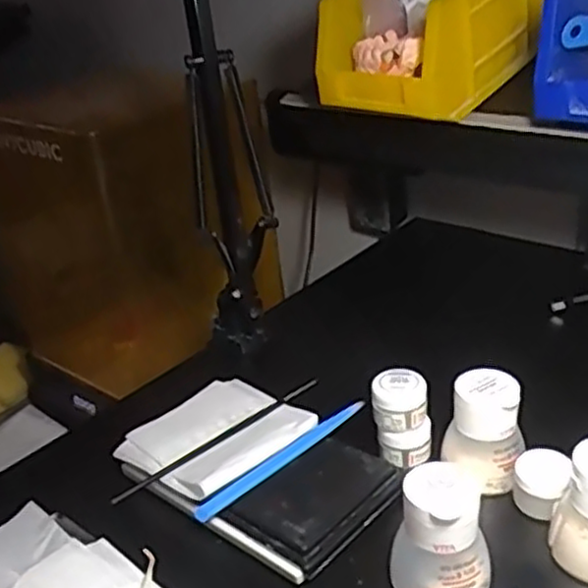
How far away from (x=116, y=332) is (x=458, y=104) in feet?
1.528

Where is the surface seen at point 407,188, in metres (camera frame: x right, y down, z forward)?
(0.121, -0.113, 0.788)

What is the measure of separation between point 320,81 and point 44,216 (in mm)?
636

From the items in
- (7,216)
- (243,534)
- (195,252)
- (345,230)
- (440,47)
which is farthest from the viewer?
(7,216)

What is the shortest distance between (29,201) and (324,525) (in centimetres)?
76.4

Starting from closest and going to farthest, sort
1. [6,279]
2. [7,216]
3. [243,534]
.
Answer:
[243,534] < [7,216] < [6,279]

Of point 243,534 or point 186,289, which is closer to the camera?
point 243,534

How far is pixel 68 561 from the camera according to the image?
39.5cm

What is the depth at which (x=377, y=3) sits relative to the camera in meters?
0.532

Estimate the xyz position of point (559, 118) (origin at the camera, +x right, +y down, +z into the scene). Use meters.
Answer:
(0.164, -0.108, 0.456)

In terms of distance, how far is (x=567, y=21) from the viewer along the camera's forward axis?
435 mm

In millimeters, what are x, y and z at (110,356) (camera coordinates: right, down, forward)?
(-201, 69, 809)

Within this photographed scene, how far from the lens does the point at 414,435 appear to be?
1.489 feet

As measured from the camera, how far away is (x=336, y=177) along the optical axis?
33.39 inches

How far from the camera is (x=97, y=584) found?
0.380 metres

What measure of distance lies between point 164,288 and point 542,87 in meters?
0.434

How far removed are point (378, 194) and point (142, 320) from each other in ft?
0.927

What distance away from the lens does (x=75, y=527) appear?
17.18 inches

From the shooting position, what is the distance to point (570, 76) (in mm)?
452

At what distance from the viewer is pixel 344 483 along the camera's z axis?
42.8 cm

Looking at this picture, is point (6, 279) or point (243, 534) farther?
point (6, 279)

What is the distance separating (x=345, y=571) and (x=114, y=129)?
1.432ft

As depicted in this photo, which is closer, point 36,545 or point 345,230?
point 36,545
